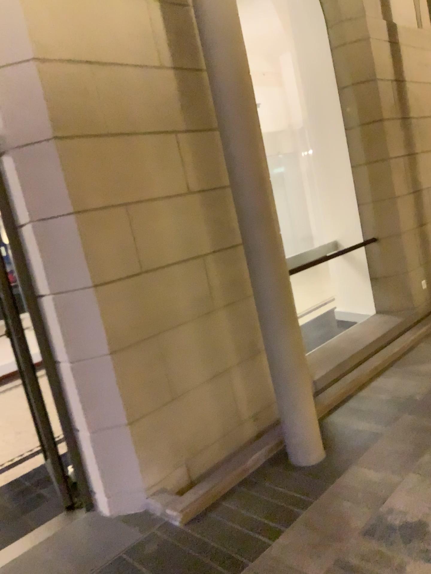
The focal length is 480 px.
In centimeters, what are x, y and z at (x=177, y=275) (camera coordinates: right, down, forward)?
(-23, -3, 298)

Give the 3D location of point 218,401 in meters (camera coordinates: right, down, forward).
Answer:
(0.02, 0.79, 3.16)

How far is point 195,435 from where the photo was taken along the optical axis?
119 inches

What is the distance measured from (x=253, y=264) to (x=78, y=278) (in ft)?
3.12

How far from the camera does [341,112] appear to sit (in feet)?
16.1

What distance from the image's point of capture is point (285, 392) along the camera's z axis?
2.80 meters

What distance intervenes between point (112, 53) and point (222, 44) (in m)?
0.64

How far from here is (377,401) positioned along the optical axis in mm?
3393

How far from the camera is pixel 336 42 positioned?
15.6ft

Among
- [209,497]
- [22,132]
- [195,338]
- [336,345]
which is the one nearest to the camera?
[22,132]

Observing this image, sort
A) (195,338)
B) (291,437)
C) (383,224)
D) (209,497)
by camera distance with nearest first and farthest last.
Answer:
1. (209,497)
2. (291,437)
3. (195,338)
4. (383,224)

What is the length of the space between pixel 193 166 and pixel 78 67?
0.89 meters

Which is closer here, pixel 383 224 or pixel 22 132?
pixel 22 132

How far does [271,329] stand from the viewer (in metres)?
2.76

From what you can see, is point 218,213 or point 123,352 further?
point 218,213

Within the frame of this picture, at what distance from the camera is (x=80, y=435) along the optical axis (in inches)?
108

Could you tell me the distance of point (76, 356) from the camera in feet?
8.64

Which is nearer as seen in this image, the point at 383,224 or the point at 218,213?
the point at 218,213

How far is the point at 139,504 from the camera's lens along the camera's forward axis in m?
2.71

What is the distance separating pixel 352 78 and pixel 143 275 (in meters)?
3.31

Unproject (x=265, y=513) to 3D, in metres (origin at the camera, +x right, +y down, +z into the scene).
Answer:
(0.26, 1.19, 2.46)

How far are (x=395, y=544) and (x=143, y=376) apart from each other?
58.9 inches

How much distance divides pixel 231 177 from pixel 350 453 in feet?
5.72
